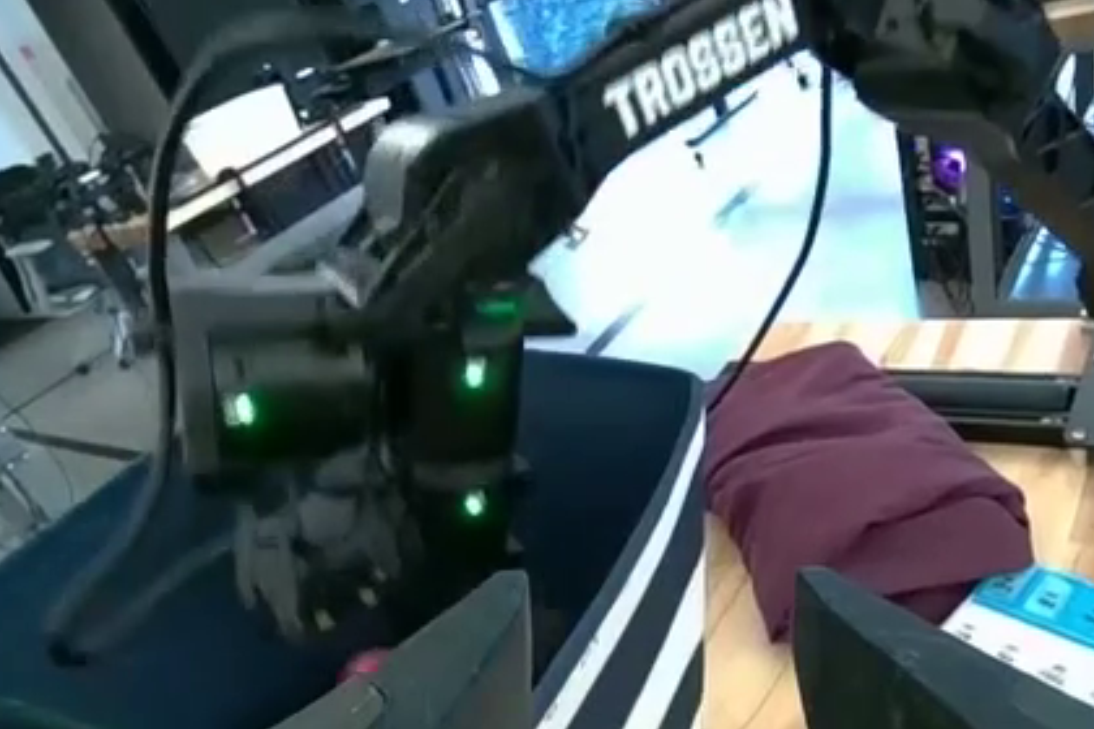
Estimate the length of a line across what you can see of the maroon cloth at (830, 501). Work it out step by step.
True size ≈ 16.7 cm
Edge pixels: (739, 544), (960, 440)
Size in pixels = √((960 - 739)² + (544 - 440)²) = 244 px
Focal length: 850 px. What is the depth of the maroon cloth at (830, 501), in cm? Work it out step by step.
Distance from the camera = focal length × true size / size in pixels = 850 × 16.7 / 244 = 58.2 cm
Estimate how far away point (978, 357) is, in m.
0.762
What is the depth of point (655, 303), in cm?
309.1
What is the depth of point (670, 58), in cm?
31.8
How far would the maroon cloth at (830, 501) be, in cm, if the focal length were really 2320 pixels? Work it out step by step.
Distance from the camera = focal length × true size / size in pixels = 2320 × 16.7 / 244 = 158.8 cm
